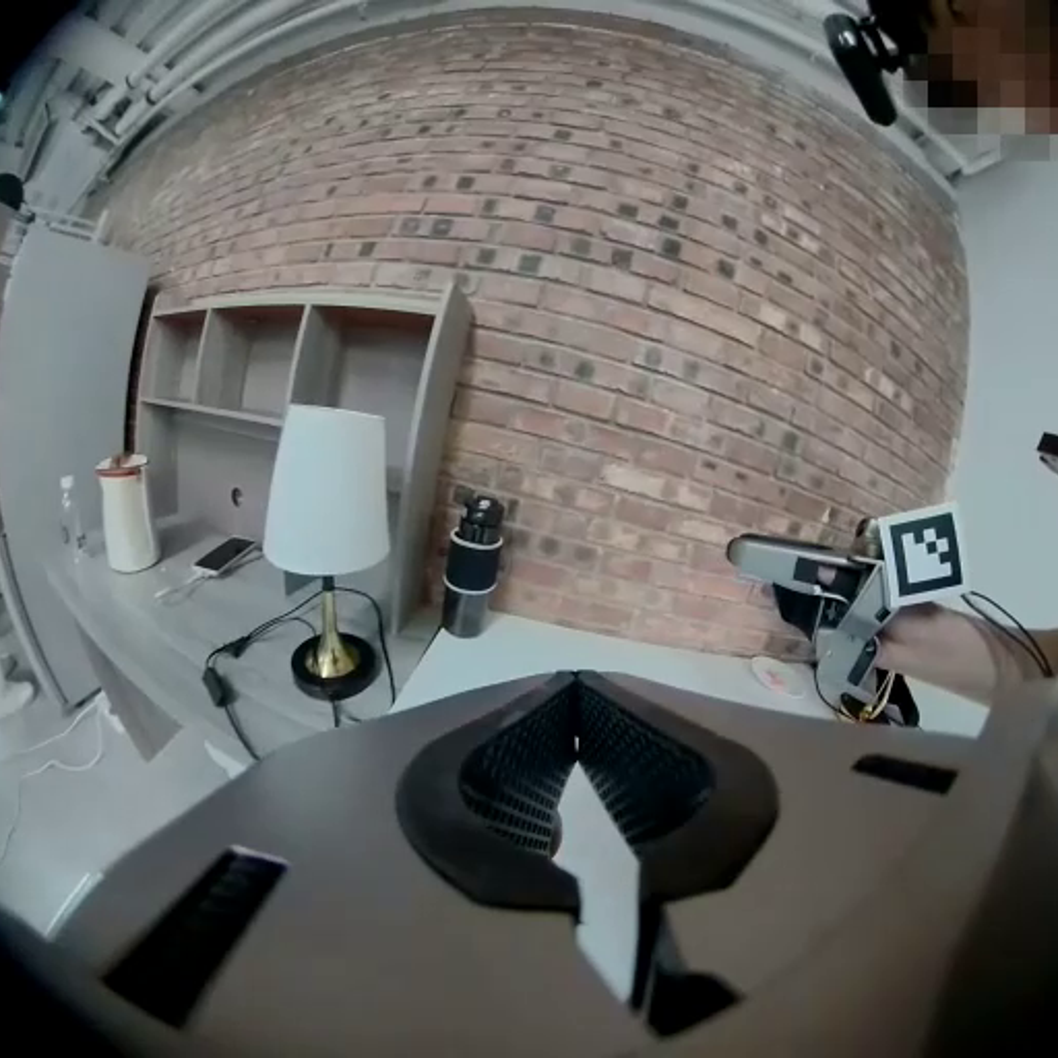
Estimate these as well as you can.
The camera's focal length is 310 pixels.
Operator: Width of the black tumbler near (478, 538) please.
Robot: It measures about 8.6 cm.
Operator: How far does the table lamp near (325, 527) lie from the point of view of this shot?
Robot: About 28.3 cm from the camera.
Operator: Report the depth value at the black tumbler near (478, 538).
Robot: It's about 49.3 cm away.
